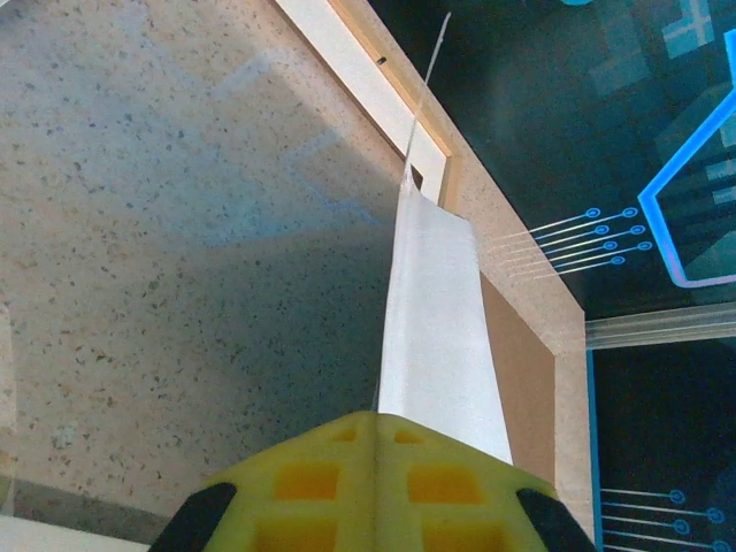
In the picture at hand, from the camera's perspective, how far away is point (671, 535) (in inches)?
23.17

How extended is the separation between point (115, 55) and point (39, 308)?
129 mm

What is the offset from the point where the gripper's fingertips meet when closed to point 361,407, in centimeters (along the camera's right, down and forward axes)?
(-0.5, 5.4, 20.6)

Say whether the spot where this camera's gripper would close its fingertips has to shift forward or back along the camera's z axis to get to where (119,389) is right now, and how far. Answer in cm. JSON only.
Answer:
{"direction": "forward", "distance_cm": 9.6}

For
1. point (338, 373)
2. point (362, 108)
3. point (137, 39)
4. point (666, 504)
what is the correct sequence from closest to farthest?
1. point (137, 39)
2. point (338, 373)
3. point (362, 108)
4. point (666, 504)

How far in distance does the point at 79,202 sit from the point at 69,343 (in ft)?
0.198

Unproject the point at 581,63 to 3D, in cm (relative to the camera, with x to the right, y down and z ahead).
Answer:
(20.7, -20.5, 43.0)

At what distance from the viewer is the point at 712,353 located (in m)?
0.667

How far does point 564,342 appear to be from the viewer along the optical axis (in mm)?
647

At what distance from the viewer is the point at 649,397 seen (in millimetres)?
692

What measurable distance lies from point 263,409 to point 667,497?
64.1 cm

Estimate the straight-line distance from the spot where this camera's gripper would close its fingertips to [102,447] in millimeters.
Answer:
144

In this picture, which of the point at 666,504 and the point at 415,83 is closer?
the point at 415,83

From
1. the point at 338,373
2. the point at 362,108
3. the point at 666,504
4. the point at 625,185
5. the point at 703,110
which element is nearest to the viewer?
the point at 338,373

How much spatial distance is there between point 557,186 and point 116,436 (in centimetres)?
53.6

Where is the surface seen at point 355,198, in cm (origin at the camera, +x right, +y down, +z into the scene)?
(-0.9, -5.8, 34.0)

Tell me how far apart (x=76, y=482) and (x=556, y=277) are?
654 mm

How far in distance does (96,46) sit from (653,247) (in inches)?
26.01

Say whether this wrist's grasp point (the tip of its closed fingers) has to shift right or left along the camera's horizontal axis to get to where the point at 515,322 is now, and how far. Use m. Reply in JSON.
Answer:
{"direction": "right", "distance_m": 0.172}

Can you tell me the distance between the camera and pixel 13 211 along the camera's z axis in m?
0.173

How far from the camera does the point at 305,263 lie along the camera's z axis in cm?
28.7

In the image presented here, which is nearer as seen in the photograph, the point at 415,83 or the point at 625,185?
the point at 415,83

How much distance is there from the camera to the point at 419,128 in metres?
0.408

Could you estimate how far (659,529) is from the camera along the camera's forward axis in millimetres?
599

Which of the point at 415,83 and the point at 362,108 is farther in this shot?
the point at 415,83

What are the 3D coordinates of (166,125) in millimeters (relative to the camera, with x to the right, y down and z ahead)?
(-105, -78, 231)

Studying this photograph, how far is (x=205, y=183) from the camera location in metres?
0.243
